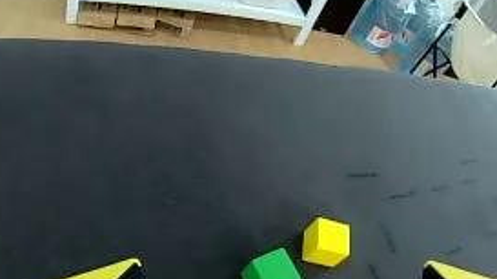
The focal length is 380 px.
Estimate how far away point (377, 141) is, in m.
0.47
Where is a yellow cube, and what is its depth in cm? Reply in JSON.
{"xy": [326, 237], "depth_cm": 30.7}
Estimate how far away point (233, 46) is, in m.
1.69
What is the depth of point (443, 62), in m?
2.00
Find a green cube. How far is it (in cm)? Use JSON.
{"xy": [270, 274], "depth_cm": 26.5}
